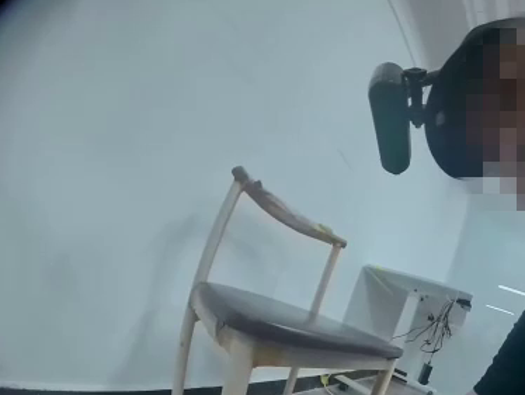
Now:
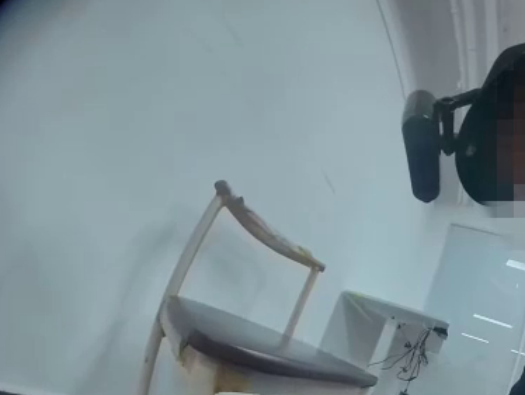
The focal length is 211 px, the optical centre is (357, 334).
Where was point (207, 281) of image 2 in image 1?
[231, 265]
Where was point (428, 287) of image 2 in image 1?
[451, 259]
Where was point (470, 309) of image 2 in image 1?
[495, 280]
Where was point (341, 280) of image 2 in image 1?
[362, 255]
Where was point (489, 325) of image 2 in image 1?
[514, 297]
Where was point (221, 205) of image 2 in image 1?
[240, 191]
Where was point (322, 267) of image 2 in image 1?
[343, 243]
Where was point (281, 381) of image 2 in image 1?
[313, 354]
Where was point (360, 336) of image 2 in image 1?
[382, 310]
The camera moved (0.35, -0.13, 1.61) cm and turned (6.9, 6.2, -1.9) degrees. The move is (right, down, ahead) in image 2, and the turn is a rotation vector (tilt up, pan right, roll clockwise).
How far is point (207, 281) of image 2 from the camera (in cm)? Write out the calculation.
Match in image 1: (231, 265)
Lens distortion: too large to triangulate
Depth by eye: about 52.4 cm
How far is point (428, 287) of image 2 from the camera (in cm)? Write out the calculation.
Match in image 1: (451, 259)
Lens distortion: too large to triangulate
Depth by eye: about 222.8 cm
